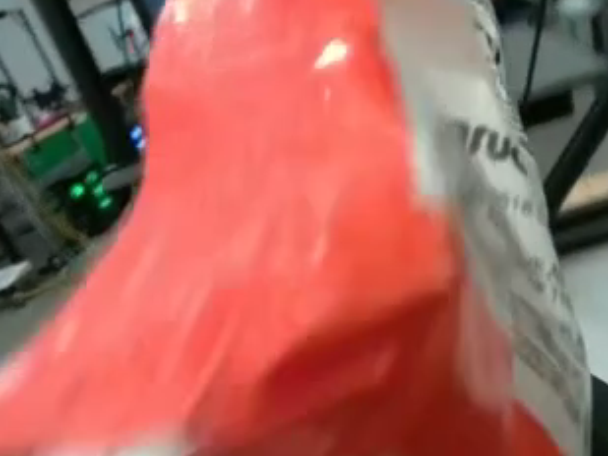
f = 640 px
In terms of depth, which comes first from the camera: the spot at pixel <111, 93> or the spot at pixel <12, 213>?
the spot at pixel <111, 93>

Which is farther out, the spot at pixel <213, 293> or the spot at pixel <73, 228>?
the spot at pixel <73, 228>

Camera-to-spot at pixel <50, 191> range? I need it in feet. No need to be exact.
17 feet

